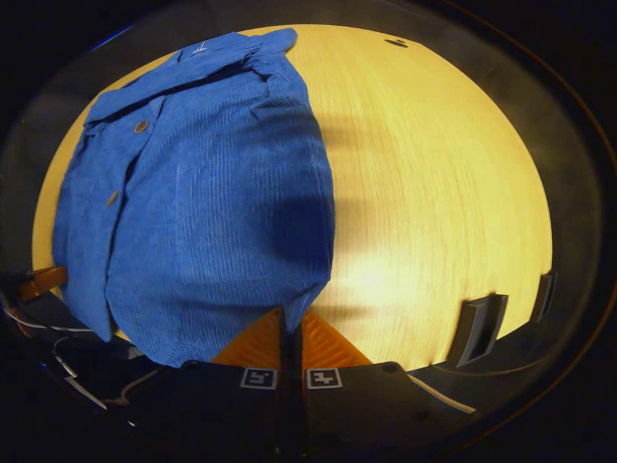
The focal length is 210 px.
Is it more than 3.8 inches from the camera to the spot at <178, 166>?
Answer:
yep
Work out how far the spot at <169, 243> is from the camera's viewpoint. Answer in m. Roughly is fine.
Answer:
about 0.12 metres
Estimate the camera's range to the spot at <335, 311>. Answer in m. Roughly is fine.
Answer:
about 0.12 metres
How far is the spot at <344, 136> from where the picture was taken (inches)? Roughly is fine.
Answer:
about 6 inches
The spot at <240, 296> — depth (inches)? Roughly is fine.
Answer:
about 5 inches
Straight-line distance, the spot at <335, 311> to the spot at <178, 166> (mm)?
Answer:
about 169 millimetres
